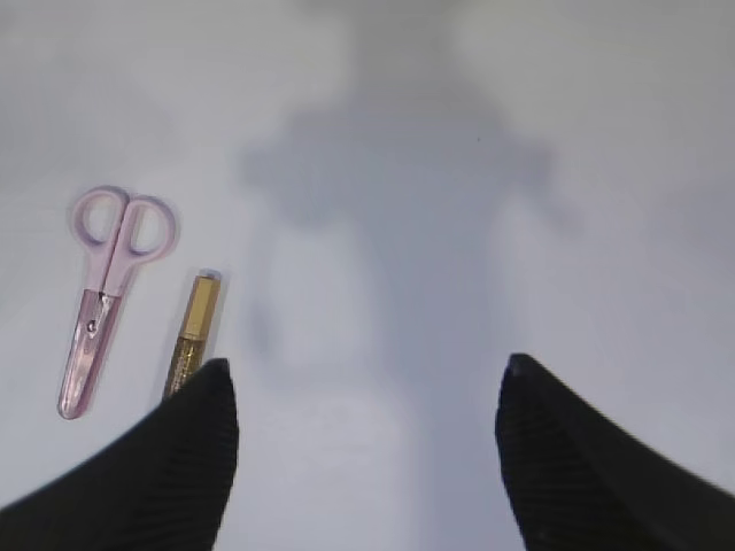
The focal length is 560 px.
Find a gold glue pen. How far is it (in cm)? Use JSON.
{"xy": [204, 292], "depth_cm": 29.3}
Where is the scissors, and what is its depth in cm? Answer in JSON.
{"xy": [113, 258], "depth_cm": 29.9}
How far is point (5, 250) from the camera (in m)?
0.302
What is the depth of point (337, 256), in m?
0.306
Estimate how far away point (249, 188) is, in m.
0.305
